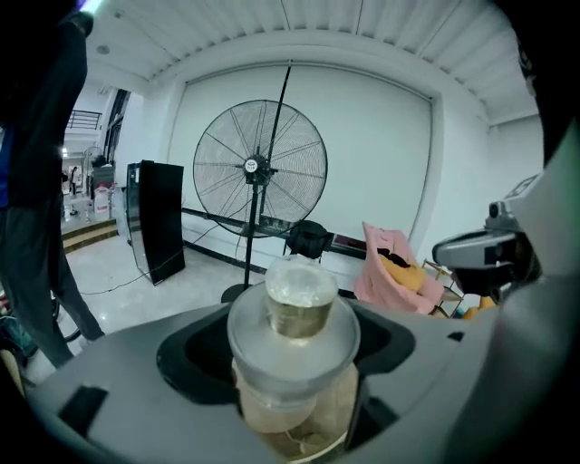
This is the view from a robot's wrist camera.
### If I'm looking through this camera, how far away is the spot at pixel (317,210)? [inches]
58.2

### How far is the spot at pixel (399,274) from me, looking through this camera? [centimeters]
79.4

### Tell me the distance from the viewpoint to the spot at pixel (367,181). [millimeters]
1298

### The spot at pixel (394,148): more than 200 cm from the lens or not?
no

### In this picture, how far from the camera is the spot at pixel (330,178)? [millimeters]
1372

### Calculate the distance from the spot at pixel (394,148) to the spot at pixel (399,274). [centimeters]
133.2

